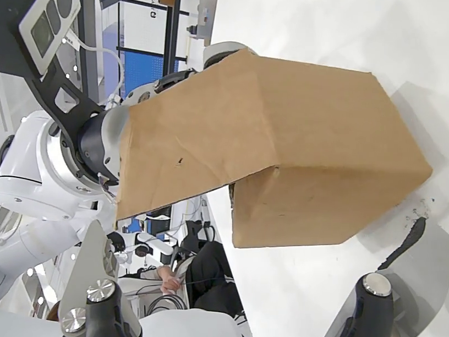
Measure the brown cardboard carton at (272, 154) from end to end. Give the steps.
True size ~ 15.6 cm
Endpoints: (126, 127), (423, 182)
Size in pixels = sqrt((423 - 126)**2 + (182 - 127)**2) = 302 px
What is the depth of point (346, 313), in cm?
7.8
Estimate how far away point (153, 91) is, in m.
0.186
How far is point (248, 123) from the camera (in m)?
0.116
